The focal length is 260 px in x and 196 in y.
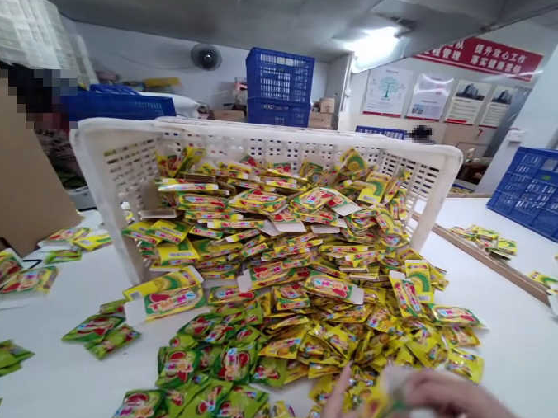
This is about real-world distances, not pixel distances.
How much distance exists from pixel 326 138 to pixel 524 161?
1269 mm

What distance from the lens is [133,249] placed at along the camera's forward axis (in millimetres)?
532

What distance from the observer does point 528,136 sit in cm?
154.6

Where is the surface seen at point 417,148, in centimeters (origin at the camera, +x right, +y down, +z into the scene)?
(25.1, -14.5, 43.6)

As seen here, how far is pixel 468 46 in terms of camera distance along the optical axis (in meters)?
3.952

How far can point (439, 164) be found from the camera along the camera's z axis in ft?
1.634

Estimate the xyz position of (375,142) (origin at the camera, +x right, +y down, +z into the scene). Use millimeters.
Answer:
(163, -147, 416)

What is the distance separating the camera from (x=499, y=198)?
1.181 metres

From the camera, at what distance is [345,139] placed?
411 mm

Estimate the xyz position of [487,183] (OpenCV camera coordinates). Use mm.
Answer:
(1644, -278, 1783)

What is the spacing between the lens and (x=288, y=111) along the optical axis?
253.2 cm

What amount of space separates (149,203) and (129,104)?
2.080m

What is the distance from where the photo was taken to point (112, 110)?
2.310m

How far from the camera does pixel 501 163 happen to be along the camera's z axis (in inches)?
67.30
